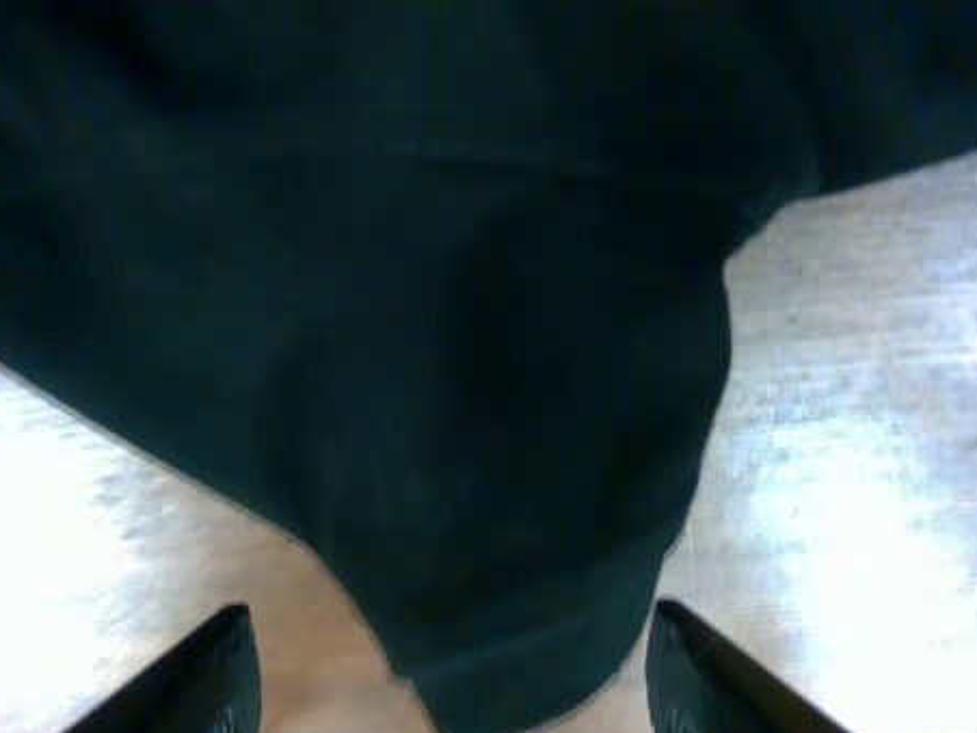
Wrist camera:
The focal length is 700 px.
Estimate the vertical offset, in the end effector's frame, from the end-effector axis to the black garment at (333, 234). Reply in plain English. The up/down move of the end effector in its own frame that lines it up with the black garment at (333, 234) is 39 mm up.
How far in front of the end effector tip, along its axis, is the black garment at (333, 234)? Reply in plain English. The approach depth from the fingertips to the black garment at (333, 234) is about 65 mm.
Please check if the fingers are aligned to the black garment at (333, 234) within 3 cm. No.
